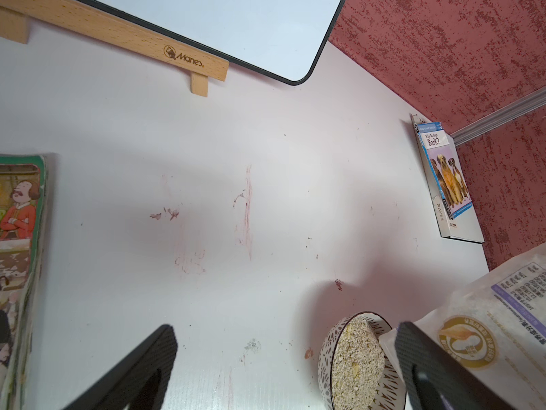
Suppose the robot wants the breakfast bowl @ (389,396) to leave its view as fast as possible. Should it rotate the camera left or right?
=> Left.
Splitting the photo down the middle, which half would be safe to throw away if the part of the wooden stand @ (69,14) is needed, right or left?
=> Right.
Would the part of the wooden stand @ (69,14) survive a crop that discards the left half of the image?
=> No.
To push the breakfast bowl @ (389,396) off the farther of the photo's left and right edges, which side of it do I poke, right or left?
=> Right.
